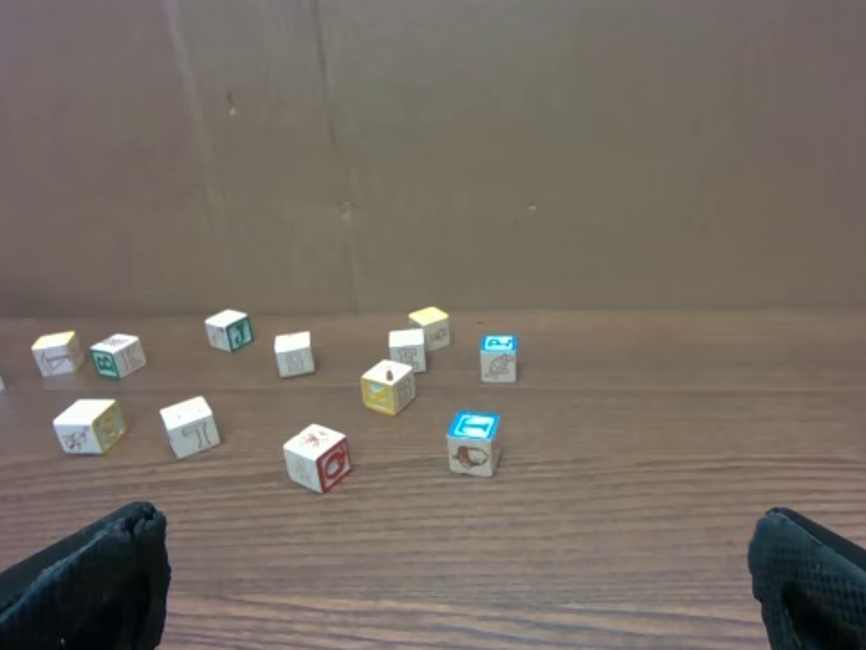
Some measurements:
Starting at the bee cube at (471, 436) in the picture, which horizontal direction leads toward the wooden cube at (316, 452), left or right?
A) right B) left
B)
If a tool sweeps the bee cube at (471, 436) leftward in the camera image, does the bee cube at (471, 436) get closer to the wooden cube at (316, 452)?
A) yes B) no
A)
